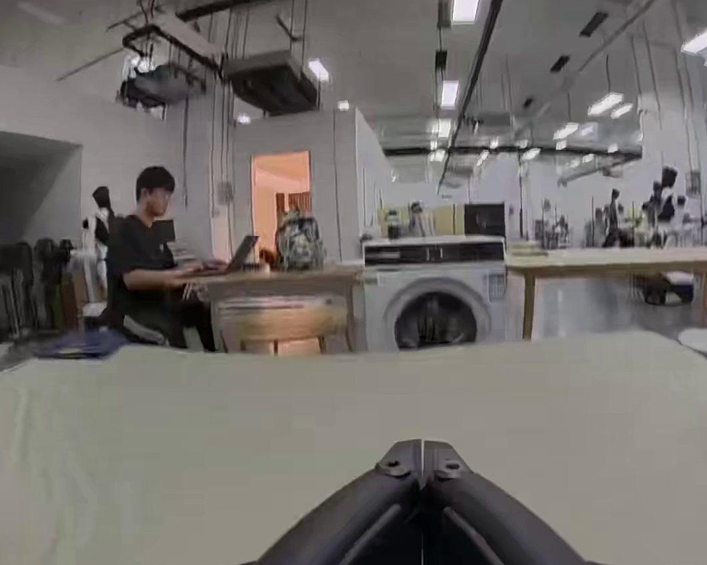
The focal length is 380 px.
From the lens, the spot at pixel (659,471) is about 0.4 metres away.
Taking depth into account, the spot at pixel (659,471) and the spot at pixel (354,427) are 0.5 metres apart.
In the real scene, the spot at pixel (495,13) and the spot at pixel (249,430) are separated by 5.1 metres, point to point.
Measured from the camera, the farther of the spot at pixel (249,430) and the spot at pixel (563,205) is the spot at pixel (563,205).
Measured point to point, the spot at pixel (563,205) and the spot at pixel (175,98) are 8.0 metres apart.
